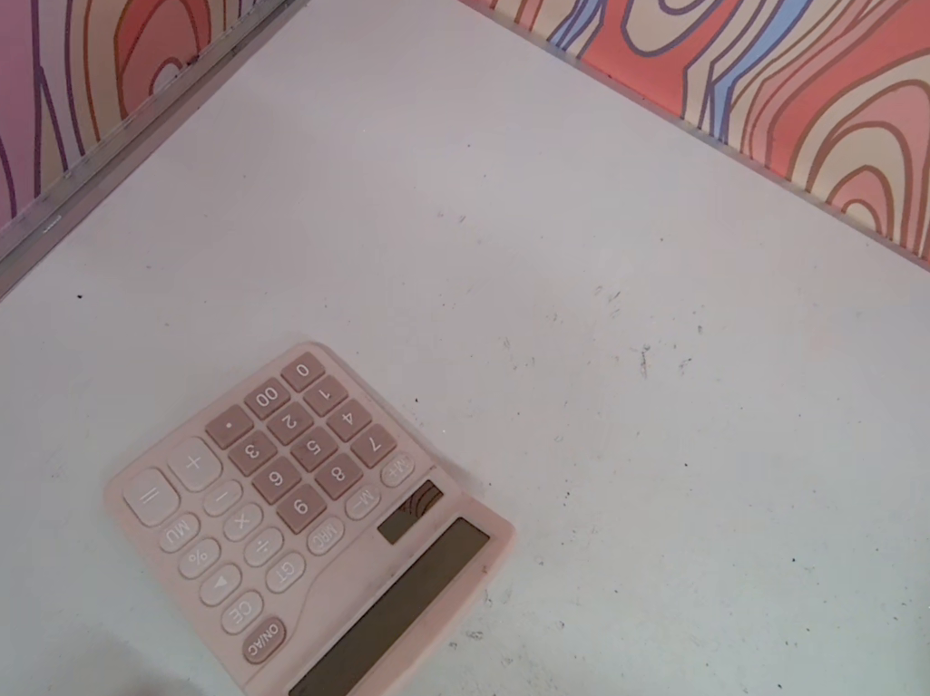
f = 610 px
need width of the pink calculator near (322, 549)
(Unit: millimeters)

119 mm

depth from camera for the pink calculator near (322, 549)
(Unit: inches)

10.1 in

